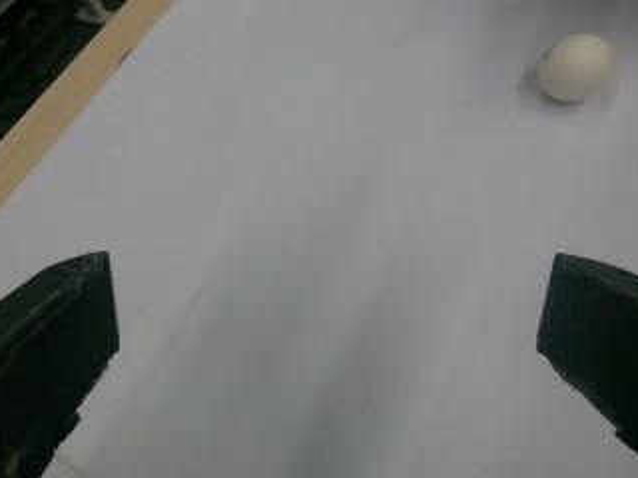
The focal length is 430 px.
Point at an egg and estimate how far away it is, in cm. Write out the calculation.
Pixel: (577, 66)
Endpoints: (554, 46), (599, 91)
Size in pixels = √((599 - 554)² + (91 - 46)²) = 64 px
True size ≈ 3.9 cm
Distance from the camera = focal length × true size / size in pixels = 430 × 3.9 / 64 = 26.2 cm
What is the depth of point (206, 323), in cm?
27.3
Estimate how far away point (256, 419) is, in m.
0.239
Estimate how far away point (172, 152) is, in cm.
34.8
